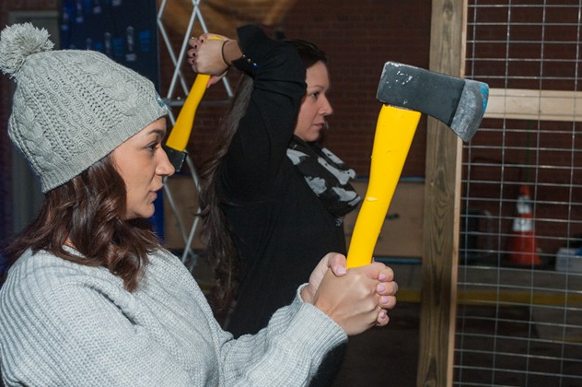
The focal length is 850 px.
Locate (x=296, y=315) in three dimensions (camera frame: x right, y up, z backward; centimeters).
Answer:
(1, -20, -136)

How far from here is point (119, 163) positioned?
1447 millimetres

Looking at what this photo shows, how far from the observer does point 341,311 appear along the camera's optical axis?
1371mm

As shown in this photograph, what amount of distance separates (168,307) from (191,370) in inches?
4.7

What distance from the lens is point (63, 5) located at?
7.60 m

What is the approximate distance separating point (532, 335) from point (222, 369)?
562 centimetres

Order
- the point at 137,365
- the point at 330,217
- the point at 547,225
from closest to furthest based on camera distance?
the point at 137,365 → the point at 330,217 → the point at 547,225

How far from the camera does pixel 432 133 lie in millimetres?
2730

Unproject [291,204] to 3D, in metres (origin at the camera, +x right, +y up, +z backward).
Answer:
(0.00, -0.03, -2.57)

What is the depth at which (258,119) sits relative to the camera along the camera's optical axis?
245 cm

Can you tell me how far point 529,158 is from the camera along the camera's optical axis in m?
8.85

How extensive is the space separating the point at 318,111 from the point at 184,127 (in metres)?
0.45

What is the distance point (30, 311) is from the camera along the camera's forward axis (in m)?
1.27

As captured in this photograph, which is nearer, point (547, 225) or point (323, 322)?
point (323, 322)

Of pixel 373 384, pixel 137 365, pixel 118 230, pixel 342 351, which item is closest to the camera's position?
pixel 137 365

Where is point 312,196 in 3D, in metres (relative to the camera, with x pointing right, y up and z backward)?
(0.07, -0.01, -2.64)

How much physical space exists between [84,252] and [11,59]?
0.37m

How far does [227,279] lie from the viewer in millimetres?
2716

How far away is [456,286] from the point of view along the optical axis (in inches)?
110

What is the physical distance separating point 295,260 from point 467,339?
4.45 m

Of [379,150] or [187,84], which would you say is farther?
[187,84]

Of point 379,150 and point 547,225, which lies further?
point 547,225

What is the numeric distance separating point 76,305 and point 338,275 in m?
0.42
